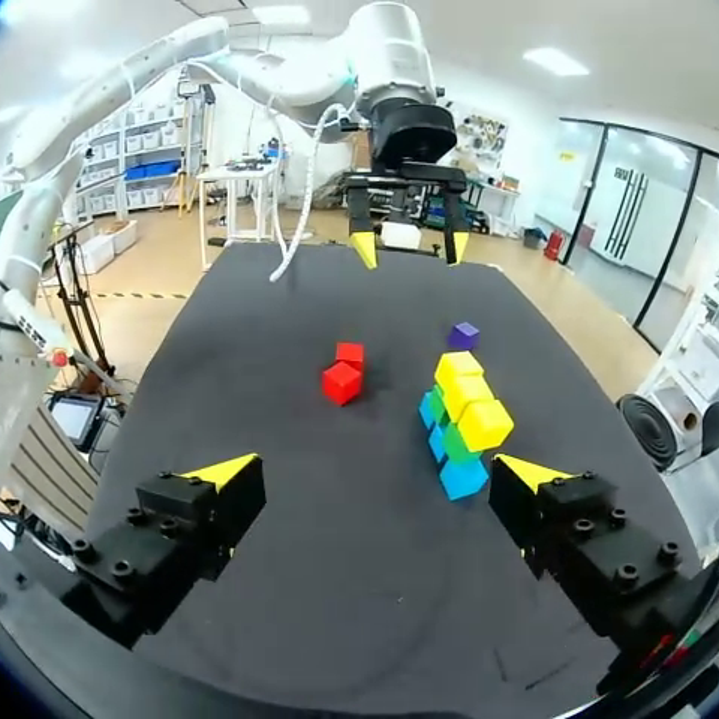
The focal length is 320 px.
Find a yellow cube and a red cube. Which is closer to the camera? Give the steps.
Yellow cube: at (487, 423), depth ≈ 22.9 cm
Red cube: at (340, 381), depth ≈ 32.4 cm
Depths: 22.9 < 32.4
Closer to the camera: yellow cube
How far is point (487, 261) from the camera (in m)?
3.216
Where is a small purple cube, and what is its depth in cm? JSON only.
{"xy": [463, 337], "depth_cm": 44.8}
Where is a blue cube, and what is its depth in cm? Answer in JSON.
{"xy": [463, 478], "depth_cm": 25.5}
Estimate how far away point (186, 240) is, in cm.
245.0
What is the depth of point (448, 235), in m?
0.329
